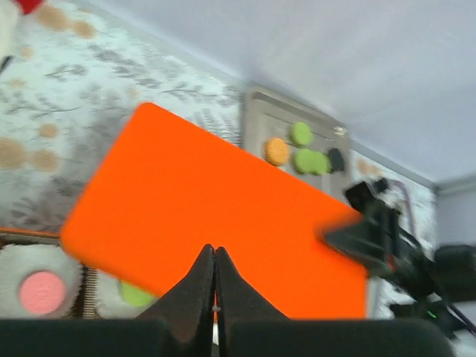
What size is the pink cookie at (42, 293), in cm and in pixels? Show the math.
Physical span ≈ 4.5 cm
Opposite edges: (27, 278), (57, 308)
Span in the image = √((57 − 27)² + (308 − 278)²) = 42 px
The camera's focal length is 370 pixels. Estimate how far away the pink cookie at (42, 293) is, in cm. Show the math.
Depth = focal length × physical span ÷ span in the image = 370 × 4.5 ÷ 42 = 39.6 cm
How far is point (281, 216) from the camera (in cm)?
40.4
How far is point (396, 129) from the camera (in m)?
0.72
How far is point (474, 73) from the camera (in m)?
0.56
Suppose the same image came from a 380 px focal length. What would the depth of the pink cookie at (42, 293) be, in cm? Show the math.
Depth = focal length × physical span ÷ span in the image = 380 × 4.5 ÷ 42 = 40.7 cm
